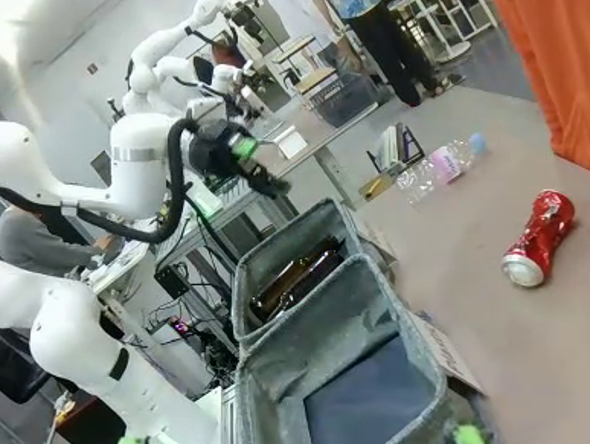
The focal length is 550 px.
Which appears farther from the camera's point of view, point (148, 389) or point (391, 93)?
point (391, 93)

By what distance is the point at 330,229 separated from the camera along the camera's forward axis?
3.148 ft

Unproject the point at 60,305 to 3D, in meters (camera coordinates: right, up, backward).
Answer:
(-0.388, -0.131, -0.843)

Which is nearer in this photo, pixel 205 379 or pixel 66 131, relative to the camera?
pixel 205 379

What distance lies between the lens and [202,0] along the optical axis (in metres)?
2.216

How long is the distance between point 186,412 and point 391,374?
0.512m

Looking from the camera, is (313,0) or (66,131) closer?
(313,0)

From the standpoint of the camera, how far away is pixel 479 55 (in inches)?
174.98

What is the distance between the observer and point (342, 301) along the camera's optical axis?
2.160 ft

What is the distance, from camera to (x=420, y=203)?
0.926m

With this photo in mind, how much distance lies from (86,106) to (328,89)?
3.720m

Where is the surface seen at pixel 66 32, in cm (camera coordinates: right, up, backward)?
(-218.0, 187.6, -481.1)

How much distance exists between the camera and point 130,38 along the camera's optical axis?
5.246 metres

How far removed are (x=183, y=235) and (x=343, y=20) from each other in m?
2.909

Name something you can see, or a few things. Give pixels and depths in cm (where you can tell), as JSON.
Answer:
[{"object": "clear bottle", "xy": [439, 167]}, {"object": "red can", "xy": [535, 235], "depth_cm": 58.3}]

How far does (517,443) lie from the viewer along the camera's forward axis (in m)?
0.426

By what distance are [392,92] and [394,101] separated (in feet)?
0.581

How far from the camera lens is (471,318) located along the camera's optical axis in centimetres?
60.6
